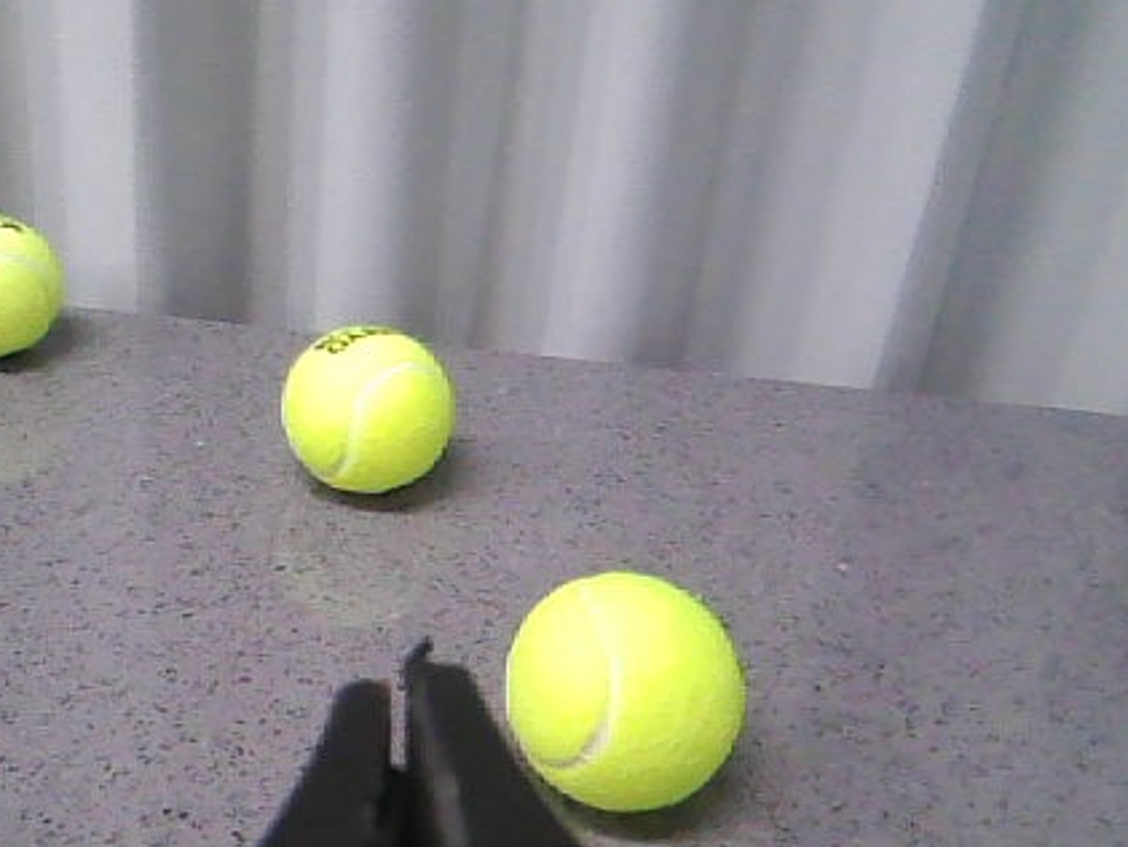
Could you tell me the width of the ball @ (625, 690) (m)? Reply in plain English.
The width across the ball @ (625, 690) works out to 0.066 m.

